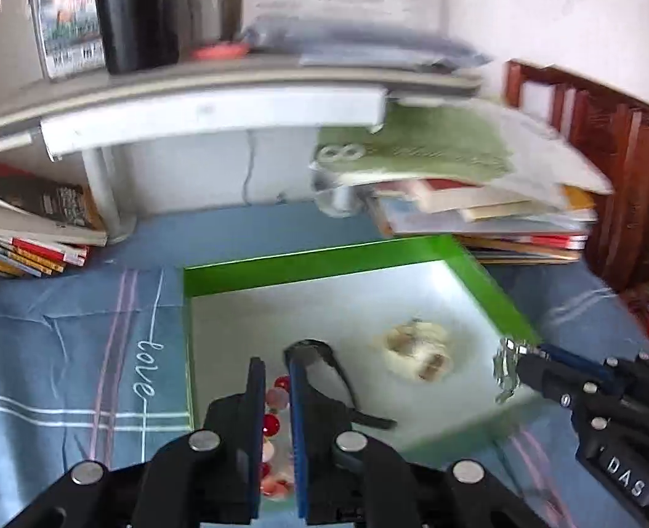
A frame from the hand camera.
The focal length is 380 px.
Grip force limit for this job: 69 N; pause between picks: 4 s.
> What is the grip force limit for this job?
69 N
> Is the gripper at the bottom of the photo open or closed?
The gripper is open, with a gap between its two black fingers.
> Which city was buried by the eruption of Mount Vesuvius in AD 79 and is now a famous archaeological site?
Pompeii was buried by the eruption of Mount Vesuvius in AD 79.
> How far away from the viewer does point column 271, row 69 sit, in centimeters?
23.5 centimeters
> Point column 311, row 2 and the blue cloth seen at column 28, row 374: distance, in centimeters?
49.0 centimeters
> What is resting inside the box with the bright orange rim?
The box's rim is green, not orange, and a black strap-like item and a small cream-coloured object are in it.
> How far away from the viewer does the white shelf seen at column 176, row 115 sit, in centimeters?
22.3 centimeters
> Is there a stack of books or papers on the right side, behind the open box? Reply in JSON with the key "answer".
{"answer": "yes"}
